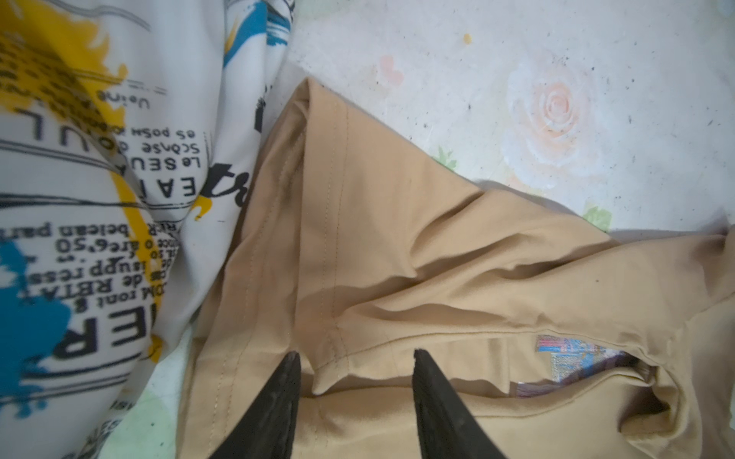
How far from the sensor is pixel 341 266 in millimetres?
131

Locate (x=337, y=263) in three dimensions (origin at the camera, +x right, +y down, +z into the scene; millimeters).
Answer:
(-11, 20, 130)

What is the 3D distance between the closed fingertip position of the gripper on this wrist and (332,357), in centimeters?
3.5

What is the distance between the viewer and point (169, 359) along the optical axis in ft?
0.376

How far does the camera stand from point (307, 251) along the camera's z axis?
12.5 centimetres

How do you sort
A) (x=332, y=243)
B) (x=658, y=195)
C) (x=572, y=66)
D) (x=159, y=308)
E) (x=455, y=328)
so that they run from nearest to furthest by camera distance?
(x=159, y=308) < (x=332, y=243) < (x=455, y=328) < (x=572, y=66) < (x=658, y=195)

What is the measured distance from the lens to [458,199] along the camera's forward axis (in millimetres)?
152

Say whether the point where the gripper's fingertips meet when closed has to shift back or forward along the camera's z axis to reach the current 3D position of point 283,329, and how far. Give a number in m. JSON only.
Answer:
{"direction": "forward", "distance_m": 0.034}

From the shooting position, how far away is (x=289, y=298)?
0.129 meters

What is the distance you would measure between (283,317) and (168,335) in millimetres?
46

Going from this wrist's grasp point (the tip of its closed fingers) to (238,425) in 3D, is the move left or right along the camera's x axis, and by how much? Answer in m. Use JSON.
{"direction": "left", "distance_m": 0.027}

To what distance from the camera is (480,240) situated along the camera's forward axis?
6.01 inches

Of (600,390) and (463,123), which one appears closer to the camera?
(463,123)

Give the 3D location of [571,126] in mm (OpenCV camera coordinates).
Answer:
(160, -67, 193)

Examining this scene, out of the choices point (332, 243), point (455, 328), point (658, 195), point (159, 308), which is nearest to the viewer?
point (159, 308)

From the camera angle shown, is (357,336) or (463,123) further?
(463,123)

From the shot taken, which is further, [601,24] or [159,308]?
[601,24]

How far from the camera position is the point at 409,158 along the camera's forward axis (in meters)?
0.139

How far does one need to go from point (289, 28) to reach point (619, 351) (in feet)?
1.057

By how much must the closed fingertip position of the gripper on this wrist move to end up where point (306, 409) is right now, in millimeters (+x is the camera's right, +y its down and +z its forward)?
(-24, 34, 31)

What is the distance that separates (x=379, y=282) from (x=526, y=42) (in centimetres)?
18.3

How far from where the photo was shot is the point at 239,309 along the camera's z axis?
114 millimetres

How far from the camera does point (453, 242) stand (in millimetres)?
148

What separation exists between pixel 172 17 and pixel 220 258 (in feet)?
0.263

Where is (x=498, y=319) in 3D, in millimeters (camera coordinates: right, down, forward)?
(88, 58, 161)

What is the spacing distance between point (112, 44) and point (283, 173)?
0.214 ft

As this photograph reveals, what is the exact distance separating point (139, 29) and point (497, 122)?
0.599 feet
